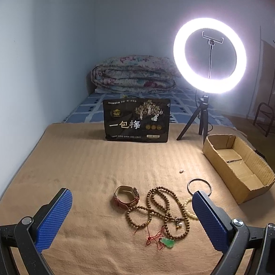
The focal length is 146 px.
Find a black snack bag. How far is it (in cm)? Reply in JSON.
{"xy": [136, 121], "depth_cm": 51.9}
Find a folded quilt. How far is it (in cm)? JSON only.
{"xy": [133, 73], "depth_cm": 107.5}
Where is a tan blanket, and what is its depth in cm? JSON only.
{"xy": [88, 170], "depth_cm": 41.5}
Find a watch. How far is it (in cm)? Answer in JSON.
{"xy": [126, 199], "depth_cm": 33.7}
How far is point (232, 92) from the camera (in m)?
1.559
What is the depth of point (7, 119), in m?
0.344
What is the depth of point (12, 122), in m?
0.366
